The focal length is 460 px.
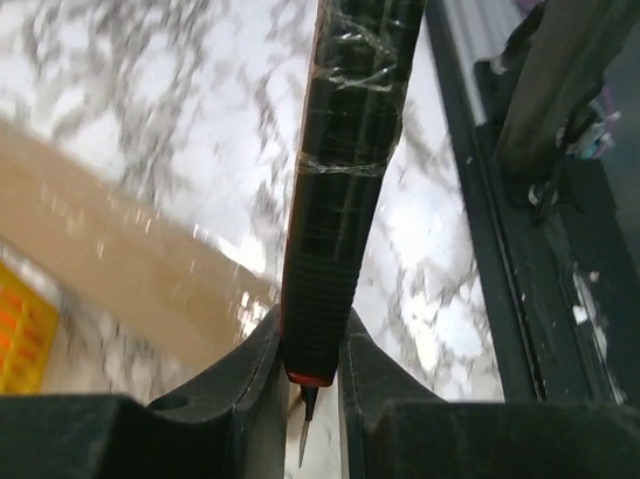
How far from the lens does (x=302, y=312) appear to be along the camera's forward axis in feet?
0.33

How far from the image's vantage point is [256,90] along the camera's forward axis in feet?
1.77

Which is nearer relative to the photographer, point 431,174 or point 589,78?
point 589,78

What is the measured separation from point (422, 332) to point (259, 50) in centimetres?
38.6

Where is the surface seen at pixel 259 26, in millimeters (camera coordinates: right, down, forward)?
(-76, -266, 583)

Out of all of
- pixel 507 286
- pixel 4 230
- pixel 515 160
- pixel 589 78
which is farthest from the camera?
pixel 515 160

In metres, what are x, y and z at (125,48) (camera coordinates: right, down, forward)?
(-0.234, -0.230, 0.566)

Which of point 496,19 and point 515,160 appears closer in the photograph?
point 515,160

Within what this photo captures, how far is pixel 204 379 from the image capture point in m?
0.09

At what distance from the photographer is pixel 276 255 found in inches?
17.79

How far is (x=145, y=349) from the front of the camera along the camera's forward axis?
0.41 meters

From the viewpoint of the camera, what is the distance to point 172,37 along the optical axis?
573 mm

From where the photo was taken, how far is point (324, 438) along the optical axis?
0.38 metres

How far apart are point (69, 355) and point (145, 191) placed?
0.18 metres

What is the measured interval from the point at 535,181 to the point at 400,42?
1.499 ft

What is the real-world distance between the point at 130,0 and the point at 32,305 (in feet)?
1.40

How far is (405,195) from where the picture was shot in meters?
0.48

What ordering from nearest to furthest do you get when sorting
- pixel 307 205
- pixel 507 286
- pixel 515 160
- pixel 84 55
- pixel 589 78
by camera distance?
pixel 307 205 < pixel 589 78 < pixel 507 286 < pixel 515 160 < pixel 84 55

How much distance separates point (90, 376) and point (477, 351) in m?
0.35

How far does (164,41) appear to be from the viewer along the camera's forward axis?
571 millimetres

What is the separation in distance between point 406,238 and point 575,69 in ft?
0.67

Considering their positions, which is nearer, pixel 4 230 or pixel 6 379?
pixel 4 230

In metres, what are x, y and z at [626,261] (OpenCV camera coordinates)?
(0.309, 0.022, 0.447)
